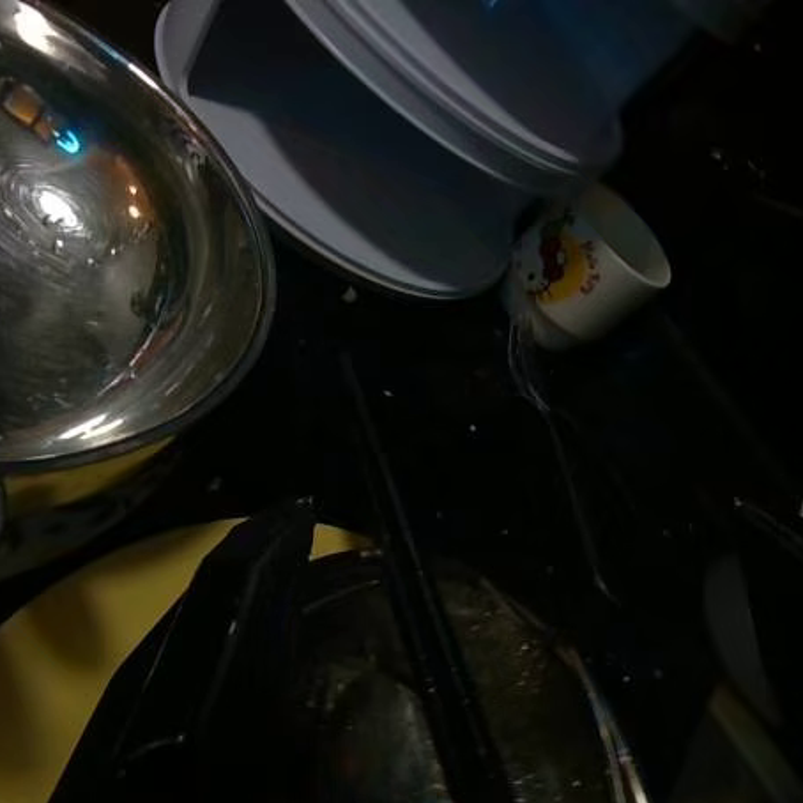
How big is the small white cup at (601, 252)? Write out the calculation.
Physical span ≈ 8.3 cm
Edge pixels: (529, 308), (643, 221)
Span in the image = √((643 − 529)² + (308 − 221)²) = 143 px
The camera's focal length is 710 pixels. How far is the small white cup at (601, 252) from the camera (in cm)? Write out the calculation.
Depth = focal length × physical span ÷ span in the image = 710 × 8.3 ÷ 143 = 41.2 cm
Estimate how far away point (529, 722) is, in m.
0.181
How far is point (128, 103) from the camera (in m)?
0.213
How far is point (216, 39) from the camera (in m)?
0.306
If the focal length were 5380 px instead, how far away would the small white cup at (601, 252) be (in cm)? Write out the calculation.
Depth = focal length × physical span ÷ span in the image = 5380 × 8.3 ÷ 143 = 312.3 cm
